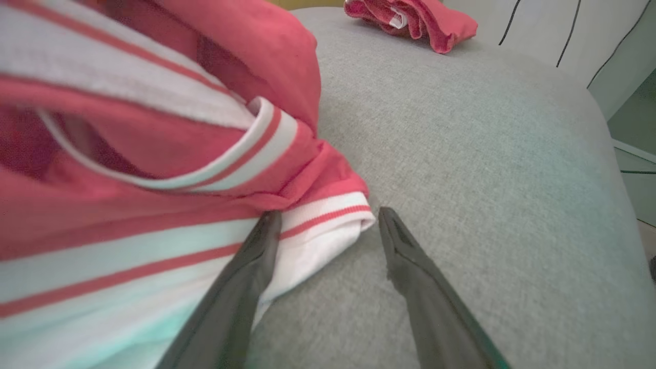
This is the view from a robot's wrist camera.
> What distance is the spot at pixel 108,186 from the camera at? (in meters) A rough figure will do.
That's 0.06 meters.
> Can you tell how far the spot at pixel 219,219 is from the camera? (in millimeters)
88 millimeters or so.
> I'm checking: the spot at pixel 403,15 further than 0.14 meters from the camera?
Yes.
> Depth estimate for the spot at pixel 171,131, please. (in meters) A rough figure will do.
About 0.07 meters from the camera.
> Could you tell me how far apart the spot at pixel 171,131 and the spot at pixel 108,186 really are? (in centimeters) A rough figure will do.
About 2 centimeters apart.
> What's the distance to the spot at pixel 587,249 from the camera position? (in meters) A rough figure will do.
0.13 meters or so.
